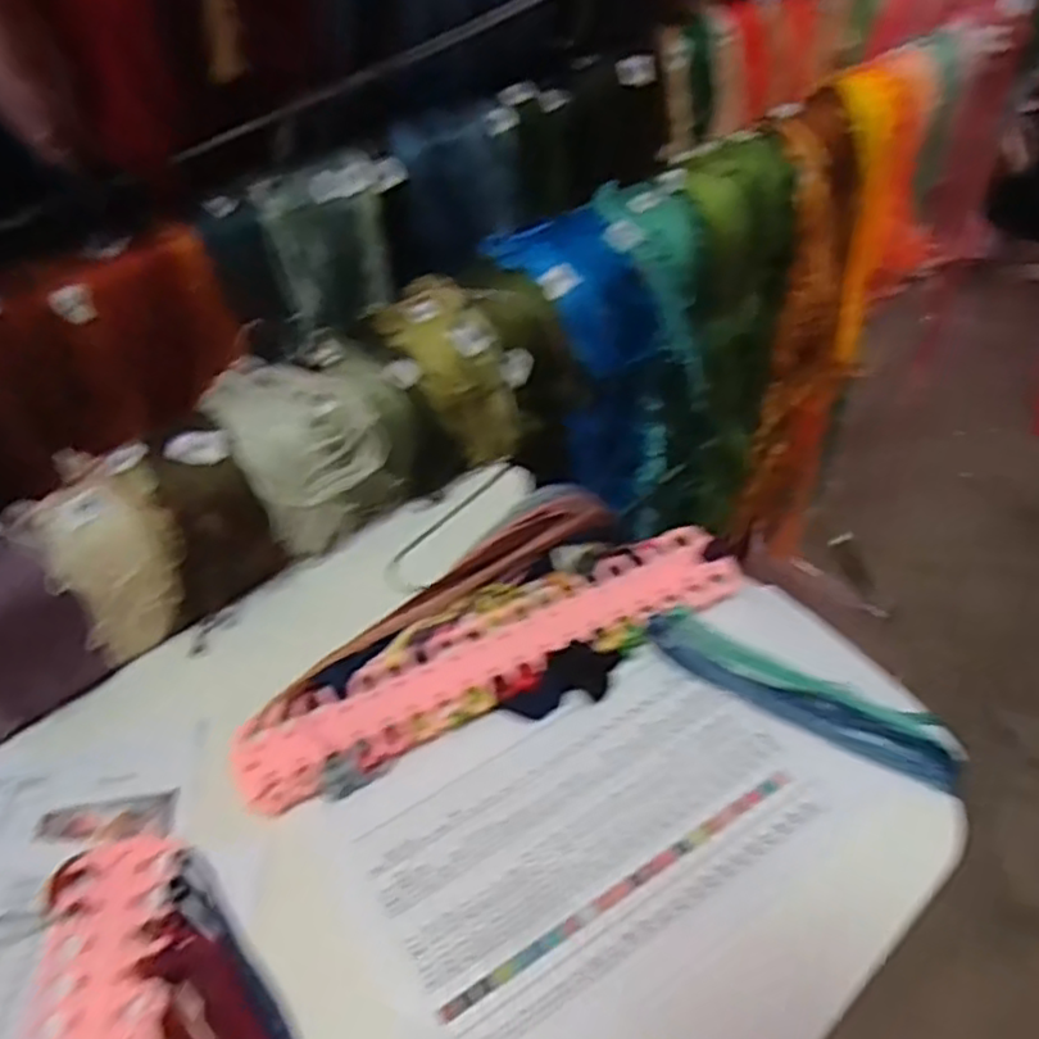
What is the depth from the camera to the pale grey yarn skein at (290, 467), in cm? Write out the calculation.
Edge pixels: (245, 359), (349, 535)
Physical size across the view ≈ 13.3 cm
Apparent size = √((349 − 245)² + (535 − 359)²) = 204 px
Focal length ≈ 820 px
Distance from the camera = focal length × physical size ÷ apparent size = 820 × 13.3 ÷ 204 = 53.5 cm
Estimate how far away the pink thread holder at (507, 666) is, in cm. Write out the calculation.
Edge pixels: (232, 777), (711, 538)
Physical size across the view ≈ 30.2 cm
Apparent size = √((711 − 232)² + (777 − 538)²) = 535 px
Distance from the camera = focal length × physical size ÷ apparent size = 820 × 30.2 ÷ 535 = 46.3 cm
